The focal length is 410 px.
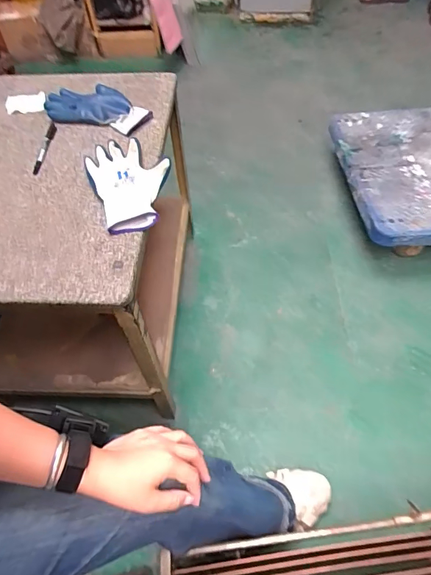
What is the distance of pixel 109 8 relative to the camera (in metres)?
1.872

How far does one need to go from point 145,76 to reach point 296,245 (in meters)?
0.648

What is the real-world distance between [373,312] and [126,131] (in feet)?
2.628

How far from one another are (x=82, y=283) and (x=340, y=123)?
1168 mm

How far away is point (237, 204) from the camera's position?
4.759ft

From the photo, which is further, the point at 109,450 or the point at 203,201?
the point at 203,201

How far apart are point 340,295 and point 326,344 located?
0.547 feet

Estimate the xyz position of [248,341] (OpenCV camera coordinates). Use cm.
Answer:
(9.0, 14.6, 110.2)

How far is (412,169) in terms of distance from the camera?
1.251 metres

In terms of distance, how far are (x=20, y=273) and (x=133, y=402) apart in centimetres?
42.4

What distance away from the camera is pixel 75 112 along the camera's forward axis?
0.802 m

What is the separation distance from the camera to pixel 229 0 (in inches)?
85.05

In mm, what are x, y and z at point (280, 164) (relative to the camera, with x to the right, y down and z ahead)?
(250, -474, 1569)

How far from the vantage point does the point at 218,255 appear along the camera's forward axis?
127.3cm

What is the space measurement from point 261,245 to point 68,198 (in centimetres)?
72.2

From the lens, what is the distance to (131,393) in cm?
86.6

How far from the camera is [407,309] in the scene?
1134mm

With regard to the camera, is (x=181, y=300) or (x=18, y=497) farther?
(x=181, y=300)

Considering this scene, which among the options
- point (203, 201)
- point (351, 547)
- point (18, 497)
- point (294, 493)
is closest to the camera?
point (18, 497)

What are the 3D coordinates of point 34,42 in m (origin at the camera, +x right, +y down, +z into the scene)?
(-0.850, -1.150, 1.914)

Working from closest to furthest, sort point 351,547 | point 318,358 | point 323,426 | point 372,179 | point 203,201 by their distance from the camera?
point 351,547
point 323,426
point 318,358
point 372,179
point 203,201

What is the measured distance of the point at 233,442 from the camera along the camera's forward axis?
0.955m

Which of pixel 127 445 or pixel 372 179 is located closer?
pixel 127 445
